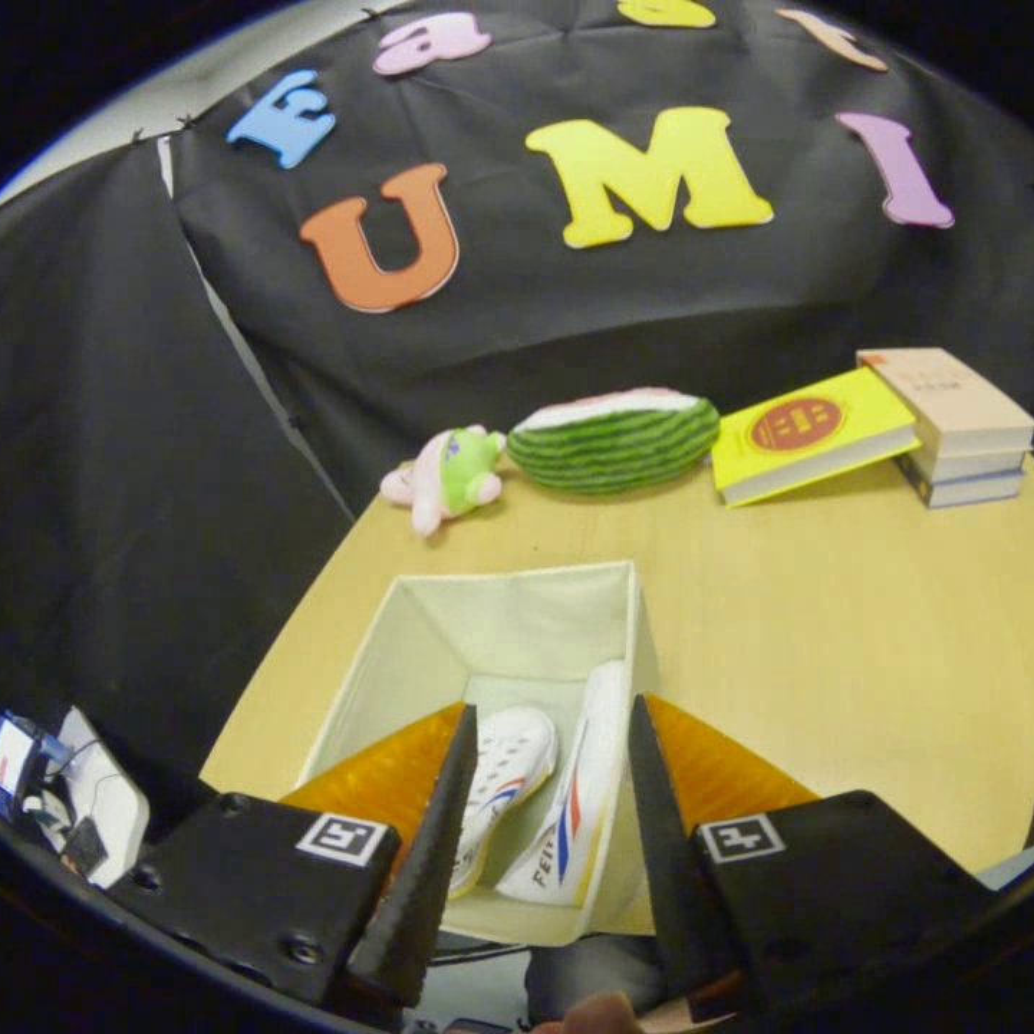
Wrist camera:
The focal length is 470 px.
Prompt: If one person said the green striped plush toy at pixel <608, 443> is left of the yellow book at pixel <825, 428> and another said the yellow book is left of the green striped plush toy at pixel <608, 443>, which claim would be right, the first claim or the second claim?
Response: the first claim

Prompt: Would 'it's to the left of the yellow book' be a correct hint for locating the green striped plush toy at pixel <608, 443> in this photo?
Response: yes

